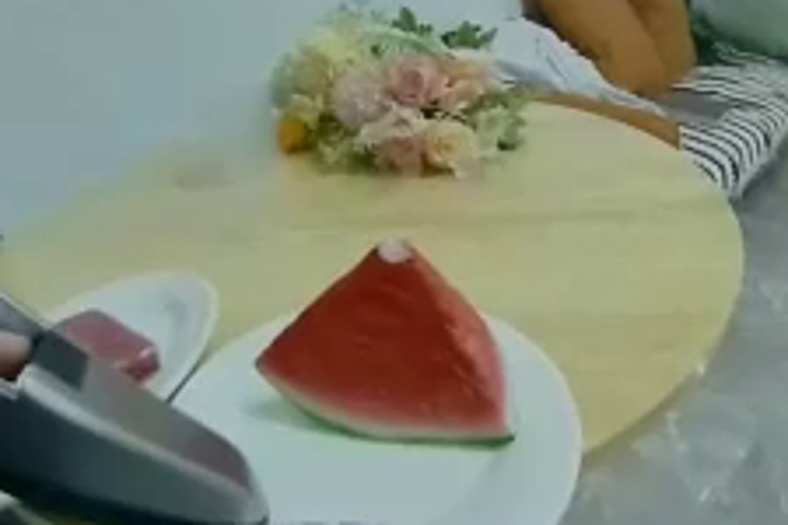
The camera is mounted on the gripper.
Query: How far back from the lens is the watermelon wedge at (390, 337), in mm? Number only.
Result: 171
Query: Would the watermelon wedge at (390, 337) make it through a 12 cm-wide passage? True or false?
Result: true
